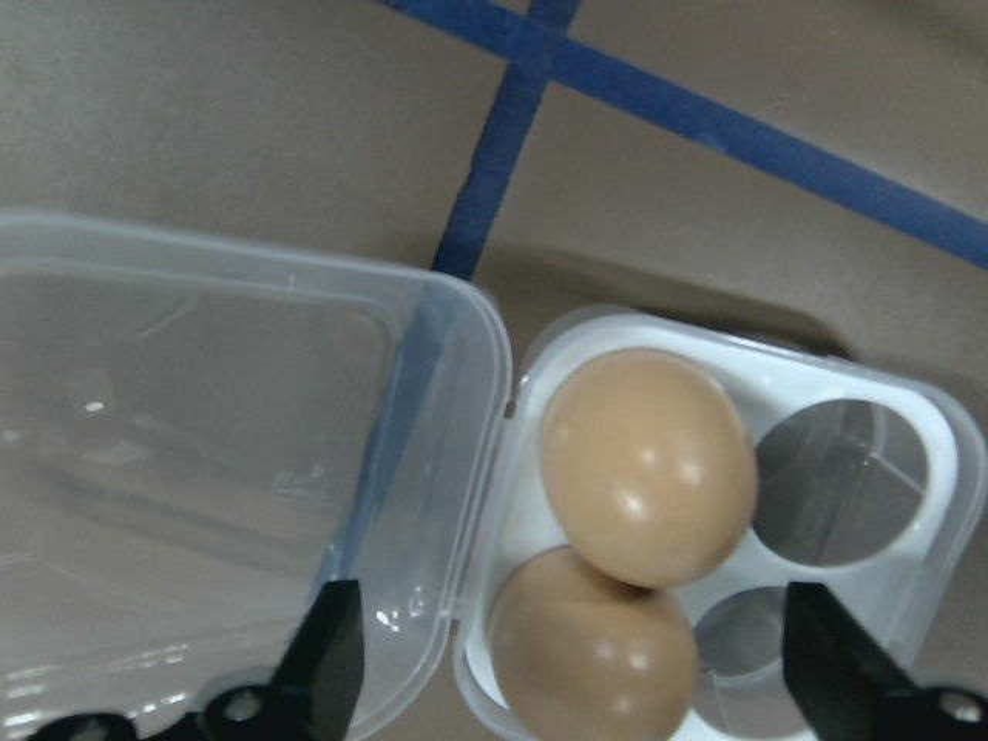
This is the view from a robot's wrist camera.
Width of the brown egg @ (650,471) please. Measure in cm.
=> 4 centimetres
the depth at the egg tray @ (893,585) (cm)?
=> 16 centimetres
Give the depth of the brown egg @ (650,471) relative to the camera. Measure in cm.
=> 13 centimetres
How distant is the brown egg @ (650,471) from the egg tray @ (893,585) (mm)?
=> 81 millimetres
